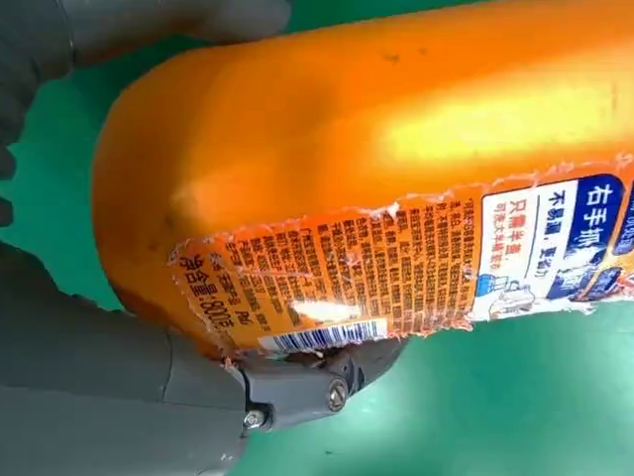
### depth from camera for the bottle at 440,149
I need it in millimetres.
Roughly 84 mm

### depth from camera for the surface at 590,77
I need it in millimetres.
Roughly 81 mm

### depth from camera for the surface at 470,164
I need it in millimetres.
Roughly 84 mm

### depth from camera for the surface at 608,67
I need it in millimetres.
Roughly 80 mm

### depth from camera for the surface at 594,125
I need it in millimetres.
Roughly 82 mm

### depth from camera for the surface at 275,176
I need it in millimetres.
Roughly 87 mm

